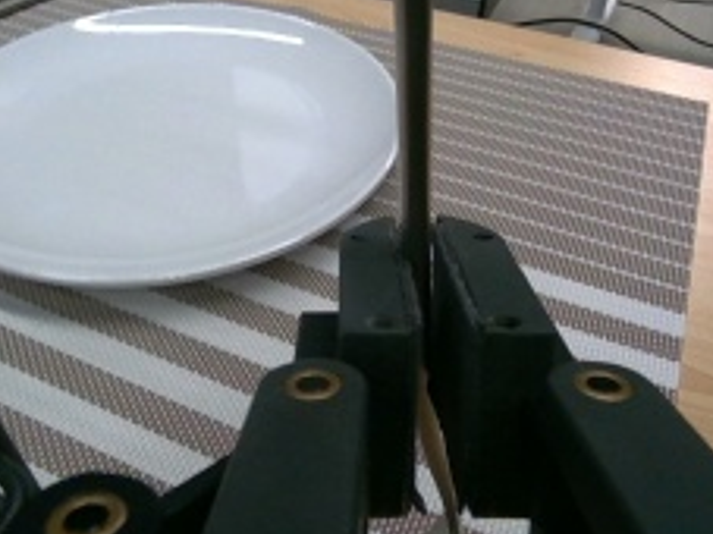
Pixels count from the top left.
### Identify whichever of the spot at pixel (548, 111) and the spot at pixel (529, 391) lies farther from the camera.
The spot at pixel (548, 111)

### Which is the closer of the two, the spot at pixel (532, 409) or the spot at pixel (83, 190)?
The spot at pixel (532, 409)

### closest to cam between the spot at pixel (579, 58) and the spot at pixel (491, 277)?
The spot at pixel (491, 277)

### What's the depth of the spot at pixel (20, 403) in this frame? A rough figure will do.
21 cm

